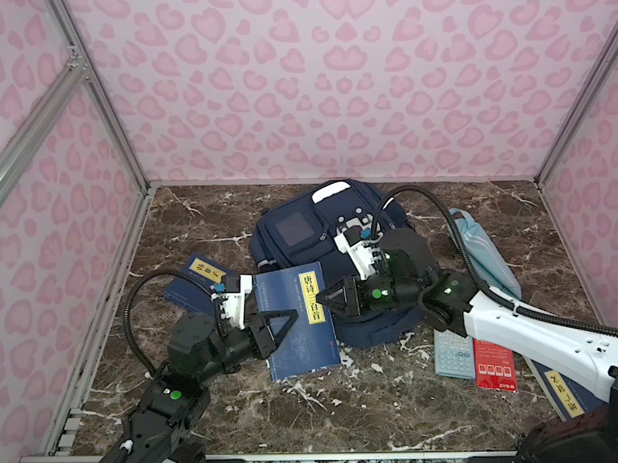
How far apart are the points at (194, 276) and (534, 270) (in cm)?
83.4
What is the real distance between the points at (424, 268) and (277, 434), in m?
0.455
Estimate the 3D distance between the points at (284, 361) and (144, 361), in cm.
23.1
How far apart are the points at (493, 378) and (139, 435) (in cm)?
67.0
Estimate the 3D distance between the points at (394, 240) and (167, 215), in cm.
75.7
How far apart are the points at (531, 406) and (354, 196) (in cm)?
61.0
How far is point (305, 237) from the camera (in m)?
1.047
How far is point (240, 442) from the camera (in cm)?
79.6
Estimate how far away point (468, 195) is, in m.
1.198
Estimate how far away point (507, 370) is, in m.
0.868
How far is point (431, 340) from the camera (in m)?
0.916
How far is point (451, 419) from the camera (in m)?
0.819
